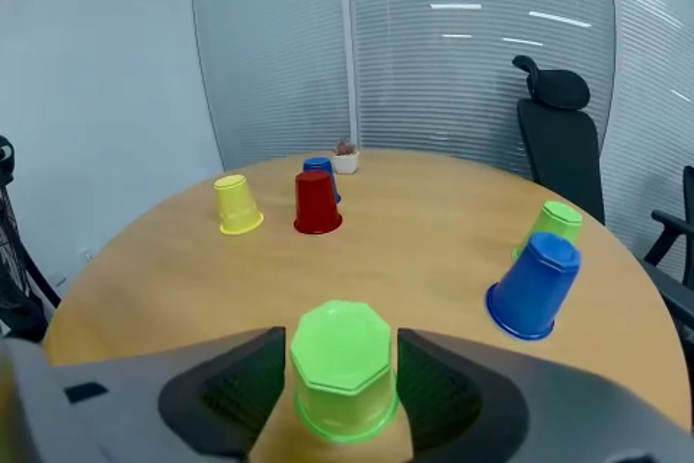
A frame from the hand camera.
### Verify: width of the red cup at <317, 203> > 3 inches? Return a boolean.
false

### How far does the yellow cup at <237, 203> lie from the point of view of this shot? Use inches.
12.5 inches

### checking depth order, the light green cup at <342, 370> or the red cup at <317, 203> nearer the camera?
the light green cup

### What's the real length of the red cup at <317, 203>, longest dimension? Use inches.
3.5 inches

